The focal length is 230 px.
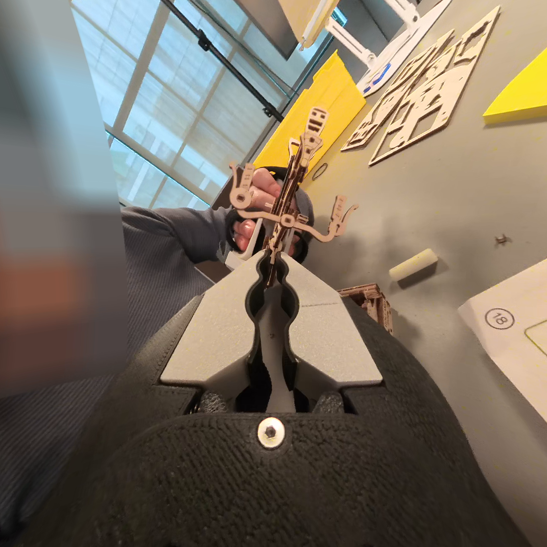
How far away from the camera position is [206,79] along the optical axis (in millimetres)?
2356

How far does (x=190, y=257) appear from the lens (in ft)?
1.409

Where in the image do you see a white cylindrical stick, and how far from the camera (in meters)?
[412,266], 0.145 meters

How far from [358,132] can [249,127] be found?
263.6 cm

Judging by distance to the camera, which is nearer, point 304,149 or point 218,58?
point 304,149

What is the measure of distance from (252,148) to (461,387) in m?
3.009

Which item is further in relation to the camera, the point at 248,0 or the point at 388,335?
the point at 248,0

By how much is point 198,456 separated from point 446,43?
483mm

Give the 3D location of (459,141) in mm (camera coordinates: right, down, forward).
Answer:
(149, -106, 183)

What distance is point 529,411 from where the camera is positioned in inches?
3.21

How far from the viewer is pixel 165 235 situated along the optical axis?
0.383 metres

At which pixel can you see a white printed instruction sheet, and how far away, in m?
[509,325], 0.069 m

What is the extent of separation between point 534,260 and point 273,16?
5.195ft

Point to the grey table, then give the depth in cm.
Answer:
[444,225], 15.3 cm

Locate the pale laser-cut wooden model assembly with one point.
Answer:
[284, 213]

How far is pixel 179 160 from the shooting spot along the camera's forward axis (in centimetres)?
276.0

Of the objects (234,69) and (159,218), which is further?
(234,69)

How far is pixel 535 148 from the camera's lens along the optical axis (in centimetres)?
13.1

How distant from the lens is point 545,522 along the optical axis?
68 millimetres

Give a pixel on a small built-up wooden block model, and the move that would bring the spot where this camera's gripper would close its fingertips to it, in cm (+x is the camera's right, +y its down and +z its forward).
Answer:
(370, 302), offset (5.9, 3.1, -1.4)

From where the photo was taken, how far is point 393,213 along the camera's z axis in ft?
0.661

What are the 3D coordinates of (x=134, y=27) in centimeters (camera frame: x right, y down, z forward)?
(-130.4, -231.1, 215.5)
